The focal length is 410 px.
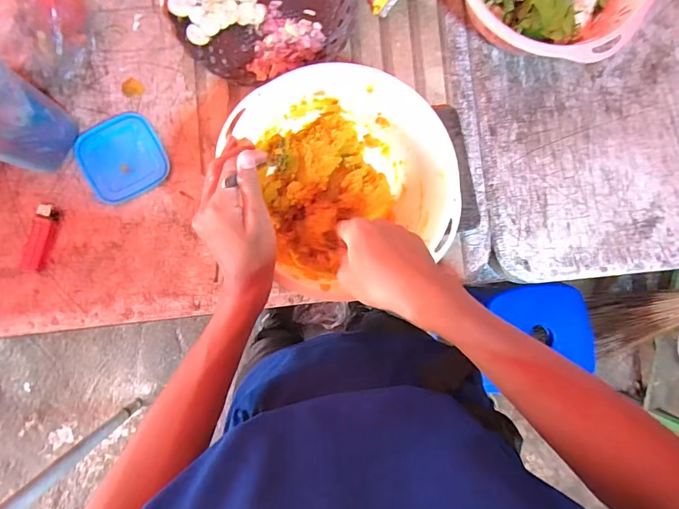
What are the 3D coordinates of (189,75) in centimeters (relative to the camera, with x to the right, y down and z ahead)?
(-19.8, -23.6, 53.6)

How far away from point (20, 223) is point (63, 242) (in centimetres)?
5.9

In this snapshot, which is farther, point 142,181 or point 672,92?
point 672,92

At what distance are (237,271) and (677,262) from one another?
598 millimetres

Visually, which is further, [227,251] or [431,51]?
[431,51]

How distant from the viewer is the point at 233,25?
53.2 cm

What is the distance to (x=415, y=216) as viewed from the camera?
1.614 ft

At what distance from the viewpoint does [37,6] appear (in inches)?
18.22

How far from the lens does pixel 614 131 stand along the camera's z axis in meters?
0.571

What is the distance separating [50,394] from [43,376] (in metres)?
0.063

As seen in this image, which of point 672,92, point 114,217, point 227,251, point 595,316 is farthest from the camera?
point 595,316

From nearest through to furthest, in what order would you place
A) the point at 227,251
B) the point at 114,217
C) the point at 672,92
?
the point at 227,251, the point at 114,217, the point at 672,92

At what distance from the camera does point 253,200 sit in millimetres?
368

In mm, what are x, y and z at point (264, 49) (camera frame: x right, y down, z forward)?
(-99, -269, 533)

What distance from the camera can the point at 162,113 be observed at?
531 millimetres

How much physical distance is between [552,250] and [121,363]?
130.4cm

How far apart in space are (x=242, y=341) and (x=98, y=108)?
38.0 cm

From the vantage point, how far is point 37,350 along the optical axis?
1.302m

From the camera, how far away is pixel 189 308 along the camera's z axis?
0.518 meters

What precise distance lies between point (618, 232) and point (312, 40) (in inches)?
19.42

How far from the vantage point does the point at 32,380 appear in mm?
1287

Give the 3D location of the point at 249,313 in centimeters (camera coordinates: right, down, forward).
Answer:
(-8.3, 5.5, 37.7)
